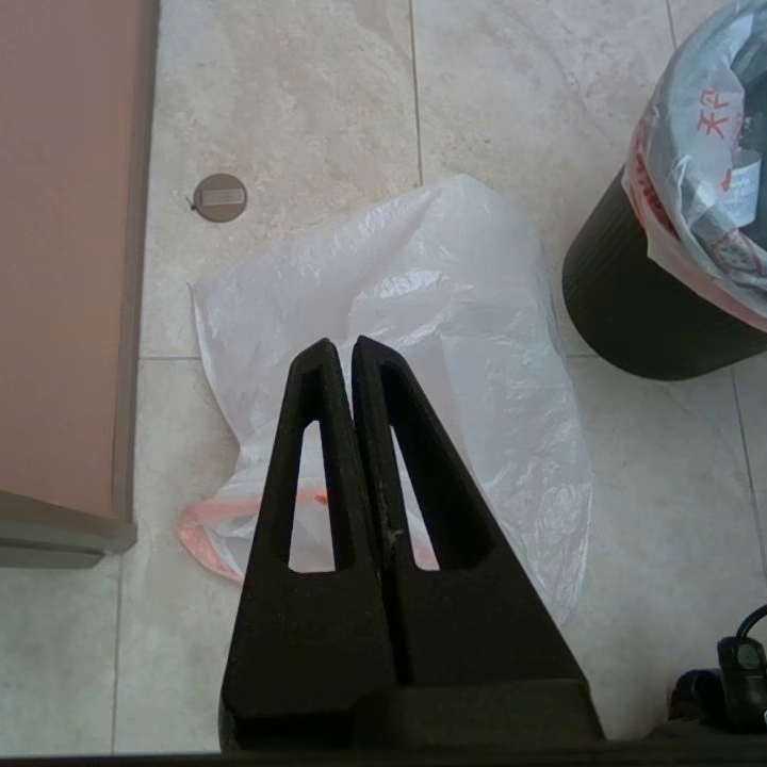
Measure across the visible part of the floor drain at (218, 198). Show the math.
True size ≈ 5.8 cm
Endpoints: (194, 198), (246, 198)
Apparent size = 246 − 194 = 52 px
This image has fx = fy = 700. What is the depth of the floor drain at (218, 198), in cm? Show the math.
Depth = focal length × true size ÷ apparent size = 700 × 5.8 ÷ 52 = 78.1 cm
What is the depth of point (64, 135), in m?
0.512
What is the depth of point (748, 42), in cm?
50.2
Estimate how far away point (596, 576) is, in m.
0.663
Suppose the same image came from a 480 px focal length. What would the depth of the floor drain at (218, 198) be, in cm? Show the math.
Depth = focal length × true size ÷ apparent size = 480 × 5.8 ÷ 52 = 53.5 cm
